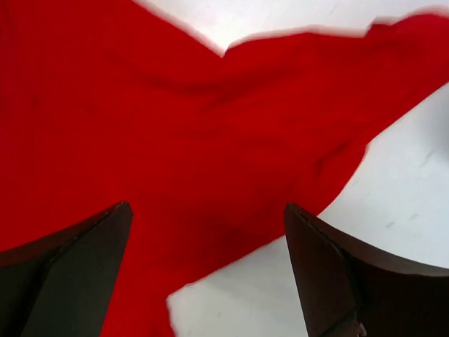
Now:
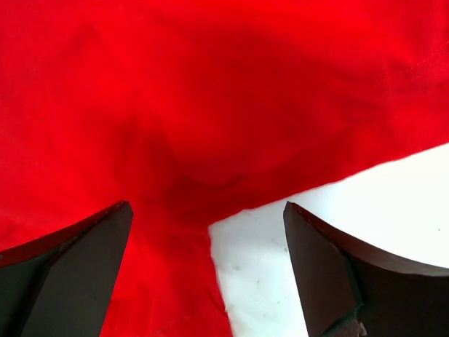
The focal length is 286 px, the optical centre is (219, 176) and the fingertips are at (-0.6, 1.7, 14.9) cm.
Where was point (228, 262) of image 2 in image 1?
[183, 328]
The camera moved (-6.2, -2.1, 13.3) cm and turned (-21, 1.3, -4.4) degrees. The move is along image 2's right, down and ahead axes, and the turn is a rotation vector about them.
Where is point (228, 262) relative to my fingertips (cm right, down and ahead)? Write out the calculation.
Same point in image 1: (183, 328)
Lens distortion: small
With the camera's turn undone = (183, 328) rotated by (21, -1.3, 4.4) degrees = (174, 208)
Parallax in x = 174 - 228 = -54 px
Pixels from centre = 174 - 219 = -45 px
Depth = (focal length × move right - pixels from centre × move ahead) / parallax = (286 × (-6.2) - (-45) × 13.3) / (-54) = (-1773.2 - (-598.5)) / (-54) = -1174.7 / (-54) = 21.8 cm
Right of the camera = (x - centre x) × depth / focal length = (228 - 219) × 21.8 / 286 = 0.7 cm
Down from the camera = (y - centre y) × depth / focal length = (262 - 176) × 21.8 / 286 = 6.6 cm
Offset = (right, down, depth) - fingertips = (0.7, 6.6, 21.8) - (-0.6, 1.7, 14.9) = (1.3, 4.9, 6.9) cm
Would closing now pinch that exact spot? no
